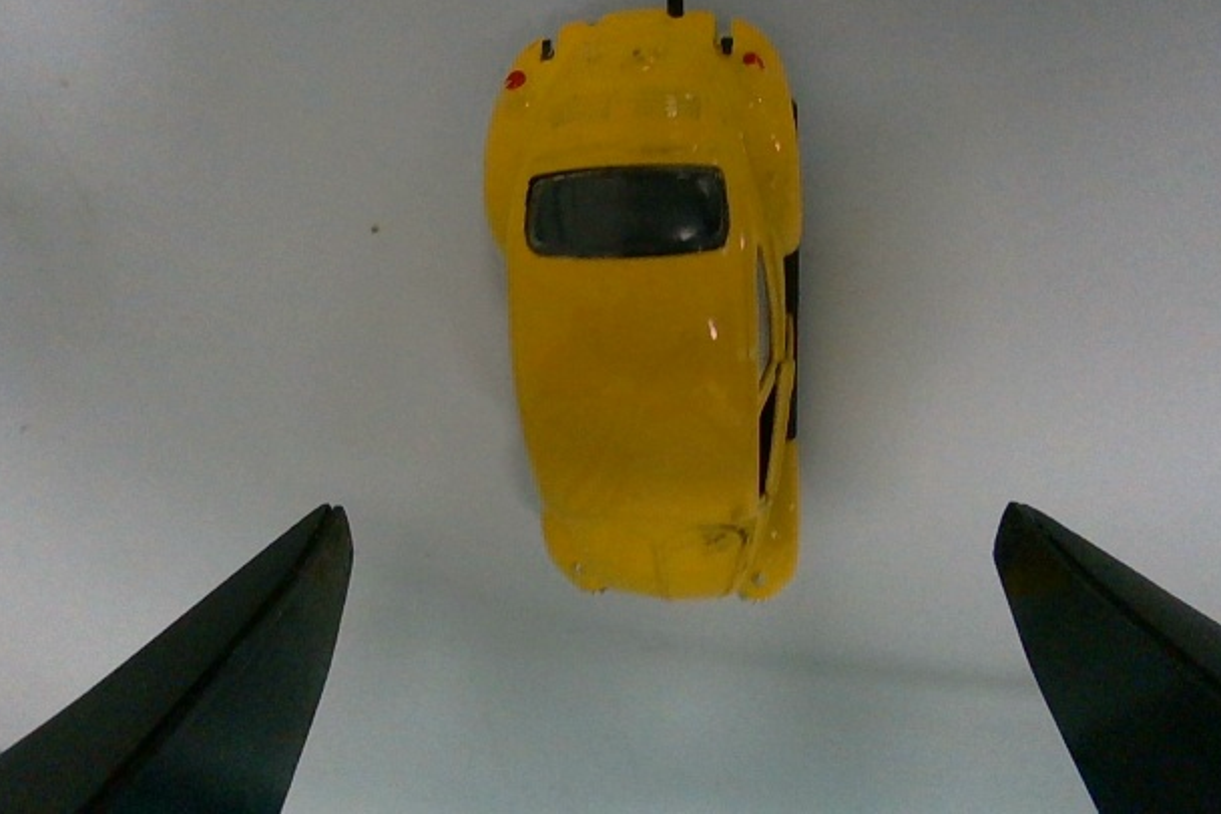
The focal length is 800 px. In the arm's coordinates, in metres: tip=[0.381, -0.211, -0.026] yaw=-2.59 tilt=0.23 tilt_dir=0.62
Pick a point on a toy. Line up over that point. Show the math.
Toy: at (643, 189)
Going straight down, the gripper lands at: (667, 469)
Error right in the picture ~ -0.007 m
Error up in the picture ~ 0.036 m
Picture right, in the arm's axes = (cos(yaw), sin(yaw)) = (cos(-2.59), sin(-2.59)) = (-0.852, -0.524)
Picture up, in the arm's axes = (-sin(yaw), cos(yaw)) = (0.524, -0.852)
Move = error right * picture right + error up * picture up = -0.007 * (-0.852, -0.524) + 0.036 * (0.524, -0.852) = (0.025, -0.027) m
Target = tip + move = (0.381, -0.211) + (0.025, -0.027) = (0.406, -0.238) m
Length of the move = sqrt(0.025**2 + (-0.027)**2) = 0.037 m
Lined up to begin with (within 0.02 m)? 0.037 >= 0.02, so no
